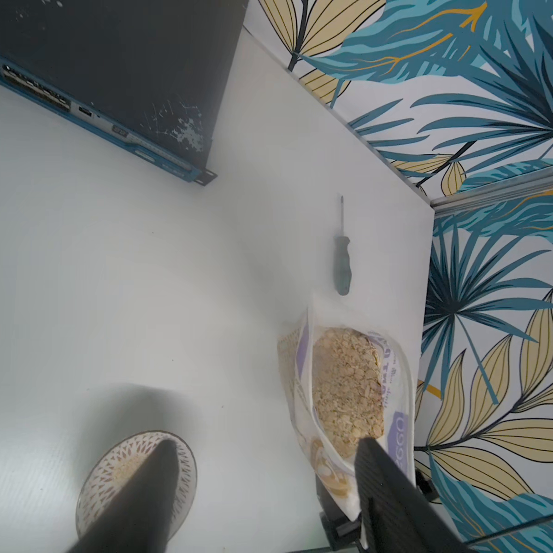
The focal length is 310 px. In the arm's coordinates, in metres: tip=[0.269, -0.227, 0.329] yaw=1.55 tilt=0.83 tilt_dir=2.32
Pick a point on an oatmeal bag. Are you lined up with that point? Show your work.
Oatmeal bag: at (320, 363)
Spot straight below the gripper: (88, 343)
Error right in the image ≈ 0.088 m
Error up in the image ≈ 0.006 m (measured in the arm's xy plane; from this camera angle, the point appears below the landing spot)
Image right, in the arm's axes = (cos(yaw), sin(yaw)) = (cos(1.55), sin(1.55)) = (0.021, 1.000)
Image up, in the arm's axes = (-sin(yaw), cos(yaw)) = (-1.000, 0.021)
Move = error right × image right + error up × image up = 0.088 × (0.021, 1.000) + 0.006 × (-1.000, 0.021) = (-0.004, 0.088) m
Target = tip + move = (0.269, -0.227) + (-0.004, 0.088) = (0.265, -0.139) m
Distance to move = √((-0.004)² + 0.088²) = 0.088 m
Lined up (within 0.02 m)? 0.088 ≥ 0.02, so no
